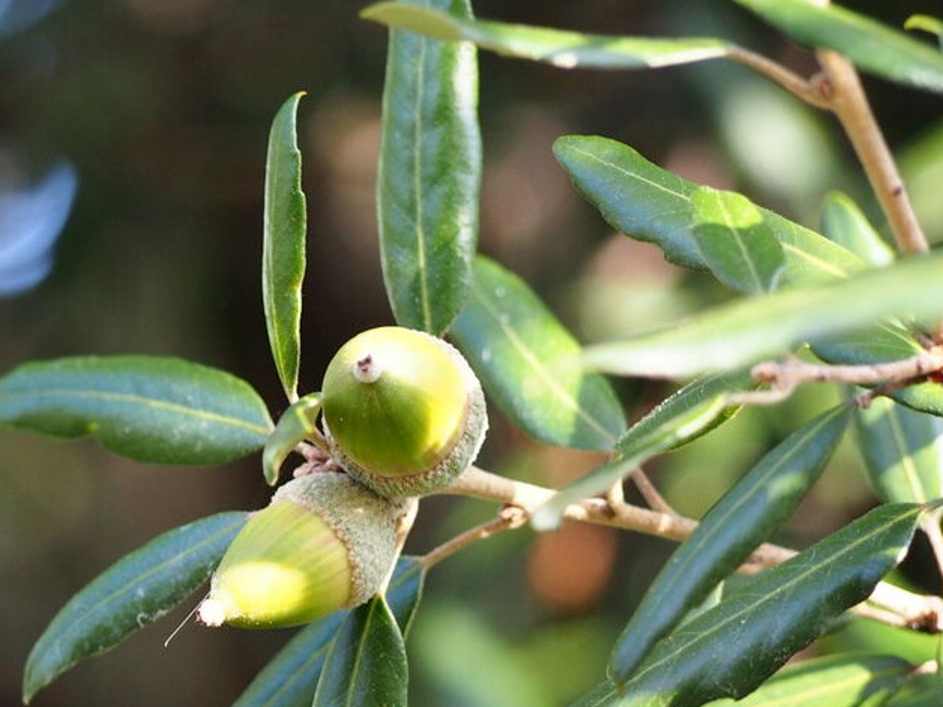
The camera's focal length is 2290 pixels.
The thin twig at (849, 373) is how far from the camera?
A: 21.3 cm
B: 39.0 cm
Answer: A: 21.3 cm
Along the viewing direction, how far away is the green acorn at (305, 554)?
A: 22.5 cm
B: 32.9 cm
C: 48.0 cm
D: 70.1 cm
Answer: A: 22.5 cm
Find the real distance, not the image one, between the green acorn at (305, 554) and the thin twig at (849, 373).
A: 5.5 cm
B: 47.4 cm
C: 11.3 cm
D: 23.2 cm
Answer: A: 5.5 cm
depth from camera for pixel (451, 96)
A: 16.6 cm
B: 25.0 cm
Answer: B: 25.0 cm
In the actual world, pixel (120, 382) is how far from pixel (451, 96)?
A: 4.8 cm
B: 2.5 cm
C: 1.3 cm
D: 9.3 cm
Answer: A: 4.8 cm
Compute the depth of pixel (120, 382) in camera coordinates.
A: 25.5 cm
B: 14.4 cm
C: 8.2 cm
D: 4.6 cm
Answer: A: 25.5 cm
